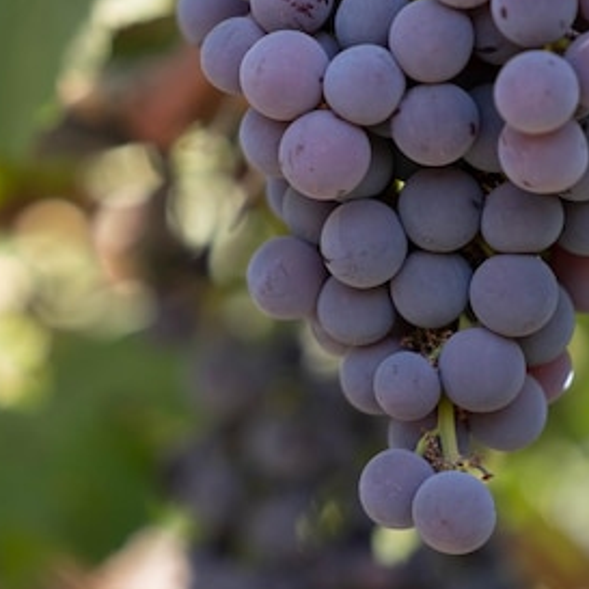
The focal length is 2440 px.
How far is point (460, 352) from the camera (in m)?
0.434
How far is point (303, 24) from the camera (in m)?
0.452
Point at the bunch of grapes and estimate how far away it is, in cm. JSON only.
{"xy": [449, 117], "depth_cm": 43.4}
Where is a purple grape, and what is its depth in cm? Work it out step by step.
Position in the image: (363, 242)
Endpoints: (357, 199), (367, 288)
Span in pixels = sqrt((367 - 357)^2 + (288 - 199)^2) = 90 px
Real span: about 1.6 cm
Distance = focal length * real span / span in pixels = 2440 * 1.6 / 90 = 43.4 cm
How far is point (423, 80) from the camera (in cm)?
43.6
